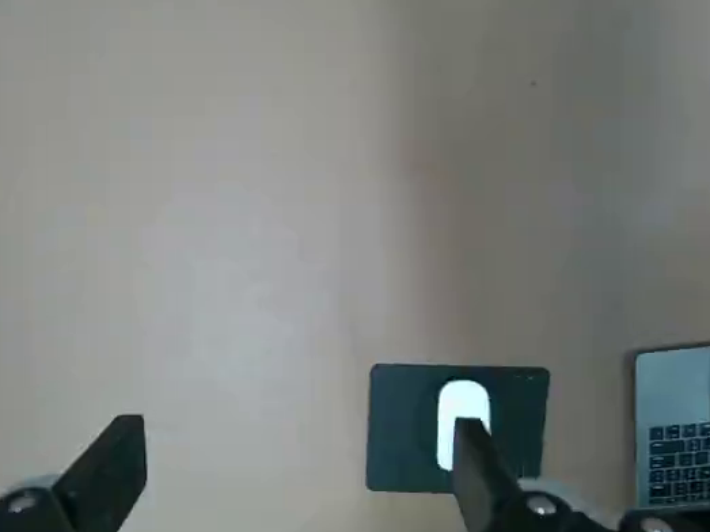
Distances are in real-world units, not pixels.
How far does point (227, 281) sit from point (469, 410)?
1.015 ft

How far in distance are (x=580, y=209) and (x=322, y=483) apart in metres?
0.44

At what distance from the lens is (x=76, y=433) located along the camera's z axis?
619 mm

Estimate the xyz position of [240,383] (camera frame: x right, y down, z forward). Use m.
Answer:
(-0.134, 0.137, 0.614)

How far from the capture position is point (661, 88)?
563mm

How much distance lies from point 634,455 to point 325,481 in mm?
370

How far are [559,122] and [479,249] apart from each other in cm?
15.8

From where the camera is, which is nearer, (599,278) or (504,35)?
(504,35)

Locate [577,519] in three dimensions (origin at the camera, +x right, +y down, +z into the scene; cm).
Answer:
(3.9, 4.5, 9.6)

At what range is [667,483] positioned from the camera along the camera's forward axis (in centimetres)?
64.7

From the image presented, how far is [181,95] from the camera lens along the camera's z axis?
1.801 ft

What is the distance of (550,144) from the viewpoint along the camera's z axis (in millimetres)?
570

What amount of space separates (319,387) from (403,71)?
1.196 ft

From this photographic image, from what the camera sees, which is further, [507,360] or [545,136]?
[507,360]

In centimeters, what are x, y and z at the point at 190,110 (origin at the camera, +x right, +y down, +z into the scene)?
(-17.6, -16.7, 55.2)

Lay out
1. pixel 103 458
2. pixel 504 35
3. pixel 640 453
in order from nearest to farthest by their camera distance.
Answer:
pixel 103 458
pixel 504 35
pixel 640 453

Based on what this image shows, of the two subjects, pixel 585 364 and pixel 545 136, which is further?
pixel 585 364

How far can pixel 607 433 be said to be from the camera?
0.64 meters

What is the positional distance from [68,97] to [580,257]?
586mm

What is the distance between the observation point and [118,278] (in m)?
0.58

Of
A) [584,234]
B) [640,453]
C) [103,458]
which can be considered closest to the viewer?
[103,458]

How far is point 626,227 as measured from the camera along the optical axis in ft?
1.94

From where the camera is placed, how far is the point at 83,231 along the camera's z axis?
1.882ft
